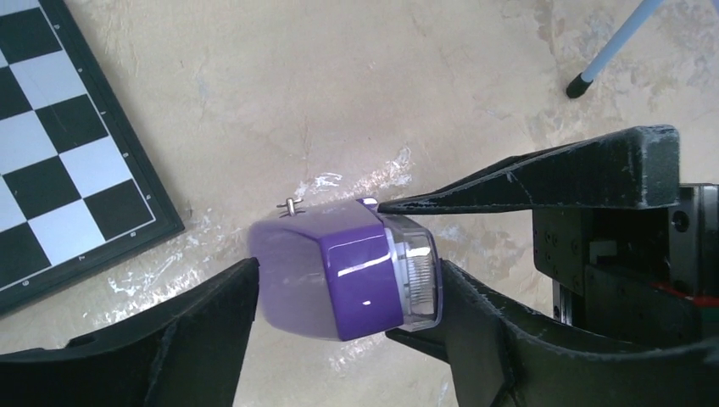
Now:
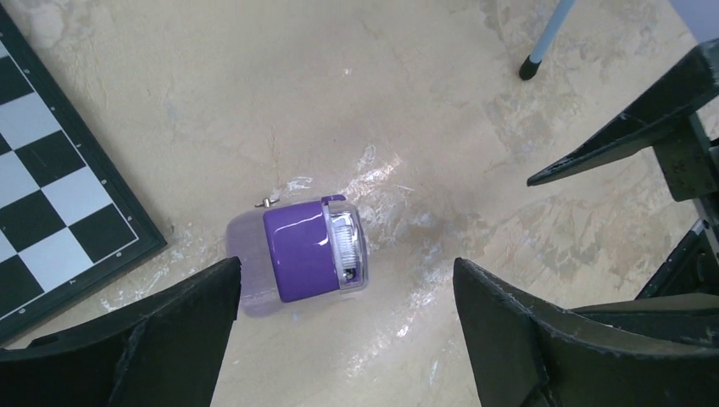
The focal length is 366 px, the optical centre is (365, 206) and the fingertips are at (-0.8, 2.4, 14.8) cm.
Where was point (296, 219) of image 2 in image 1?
[351, 239]
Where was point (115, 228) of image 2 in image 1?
[133, 206]
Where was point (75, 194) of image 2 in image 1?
[94, 165]
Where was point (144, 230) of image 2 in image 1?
[162, 211]
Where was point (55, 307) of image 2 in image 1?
[61, 282]
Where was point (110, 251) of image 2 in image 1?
[125, 230]
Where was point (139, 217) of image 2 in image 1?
[158, 197]
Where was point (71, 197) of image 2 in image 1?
[90, 168]
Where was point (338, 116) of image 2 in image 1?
[376, 113]
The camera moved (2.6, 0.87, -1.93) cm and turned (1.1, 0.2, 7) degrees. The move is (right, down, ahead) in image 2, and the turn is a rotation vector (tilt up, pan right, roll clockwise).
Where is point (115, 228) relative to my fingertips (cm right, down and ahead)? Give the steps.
Same point in image 1: (133, 206)
Lens distortion: small
Without the rotation = (133, 206) rotated by (-1.1, -0.2, -7) degrees = (133, 241)
Parallax in x = 133 − 115 = 18 px
Pixels from centre = 133 − 365 = -232 px
Depth = (focal length × move right − pixels from centre × move ahead) / parallax = (366 × 2.6 − (-232) × (-1.93)) / 18 = (951.6 − 447.76) / 18 = 503.84 / 18 = 28.0 cm
Right of the camera ≈ -19.4 cm
Down from the camera ≈ 1.7 cm
Offset = (right, down, depth) − fingertips = (-19.4, 1.7, 28.0) − (-0.8, 2.4, 14.8) = (-18.6, -0.7, 13.2) cm
Between the fingers? no
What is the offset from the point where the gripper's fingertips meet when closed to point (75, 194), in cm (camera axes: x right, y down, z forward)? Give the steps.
Same point in image 1: (94, 165)
Lens distortion: small
Without the rotation = (94, 165) rotated by (-1.1, -0.2, -7) degrees = (90, 205)
Parallax in x = 90 − 75 = 15 px
Pixels from centre = 90 − 365 = -275 px
Depth = (focal length × move right − pixels from centre × move ahead) / parallax = (366 × 2.6 − (-275) × (-1.93)) / 15 = (951.6 − 530.75) / 15 = 420.85 / 15 = 28.1 cm
Right of the camera ≈ -22.6 cm
Down from the camera ≈ -0.9 cm
Offset = (right, down, depth) − fingertips = (-22.6, -0.9, 28.1) − (-0.8, 2.4, 14.8) = (-21.8, -3.3, 13.3) cm
Between the fingers? no
